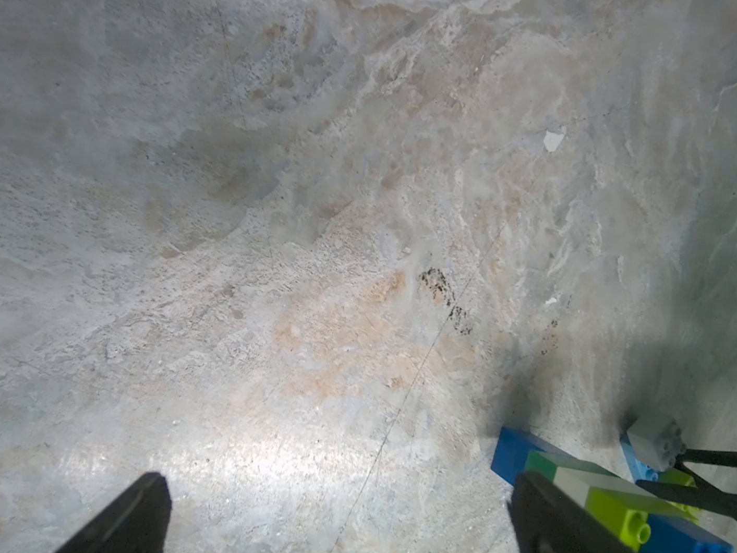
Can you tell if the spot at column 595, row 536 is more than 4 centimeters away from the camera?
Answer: Yes.
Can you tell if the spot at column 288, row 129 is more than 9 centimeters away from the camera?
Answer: Yes.
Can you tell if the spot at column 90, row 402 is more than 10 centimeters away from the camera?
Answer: Yes.
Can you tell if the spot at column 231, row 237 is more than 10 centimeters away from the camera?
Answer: Yes.
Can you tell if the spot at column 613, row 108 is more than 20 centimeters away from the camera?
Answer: Yes.
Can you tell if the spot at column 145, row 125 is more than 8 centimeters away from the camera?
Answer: Yes.
